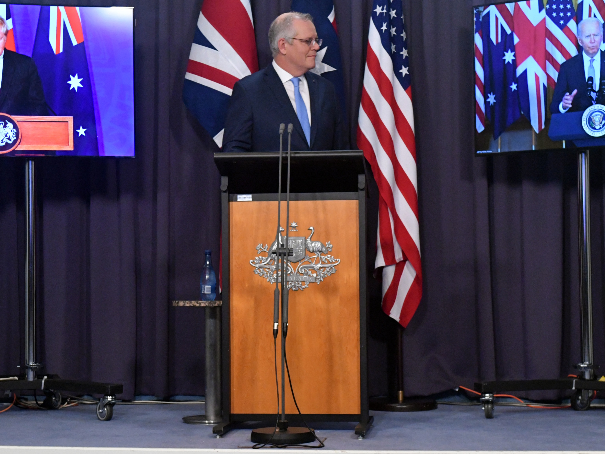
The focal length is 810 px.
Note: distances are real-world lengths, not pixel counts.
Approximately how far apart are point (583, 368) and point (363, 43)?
6.30 ft

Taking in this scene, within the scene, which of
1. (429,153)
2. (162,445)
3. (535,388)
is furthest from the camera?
(429,153)

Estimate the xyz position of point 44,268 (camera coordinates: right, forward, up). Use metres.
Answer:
(-1.34, 4.19, -0.22)

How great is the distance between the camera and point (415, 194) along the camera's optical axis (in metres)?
3.87

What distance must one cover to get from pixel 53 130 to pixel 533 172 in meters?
2.32

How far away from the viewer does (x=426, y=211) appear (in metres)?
4.12

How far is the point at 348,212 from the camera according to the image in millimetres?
3035

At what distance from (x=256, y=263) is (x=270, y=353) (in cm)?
34

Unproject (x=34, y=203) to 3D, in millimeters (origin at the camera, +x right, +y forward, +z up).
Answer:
(-1267, 3820, 110)

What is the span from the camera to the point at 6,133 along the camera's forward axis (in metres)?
3.61

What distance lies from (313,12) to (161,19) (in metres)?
0.81

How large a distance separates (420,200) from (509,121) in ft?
2.25

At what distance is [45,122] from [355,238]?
158 centimetres

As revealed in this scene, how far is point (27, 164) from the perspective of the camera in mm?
3808

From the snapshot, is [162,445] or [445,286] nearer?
[162,445]

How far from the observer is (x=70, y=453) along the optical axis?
2646 mm

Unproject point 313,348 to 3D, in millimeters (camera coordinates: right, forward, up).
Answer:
(42, 3009, -452)

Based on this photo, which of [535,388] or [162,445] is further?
[535,388]

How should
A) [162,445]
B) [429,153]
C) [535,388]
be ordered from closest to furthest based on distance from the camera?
[162,445] → [535,388] → [429,153]

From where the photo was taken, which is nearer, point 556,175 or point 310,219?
point 310,219

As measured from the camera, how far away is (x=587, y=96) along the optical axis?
3.45 m

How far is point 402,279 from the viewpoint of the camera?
384cm

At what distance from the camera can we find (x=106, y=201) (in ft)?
13.9
